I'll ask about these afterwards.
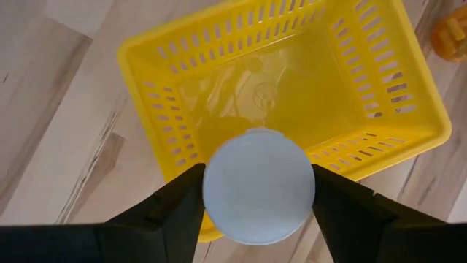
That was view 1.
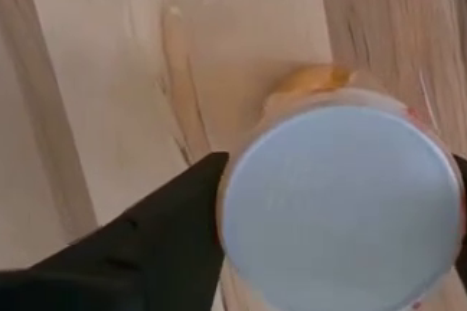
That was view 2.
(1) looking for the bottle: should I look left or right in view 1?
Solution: right
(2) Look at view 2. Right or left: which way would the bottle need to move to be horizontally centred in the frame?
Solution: left
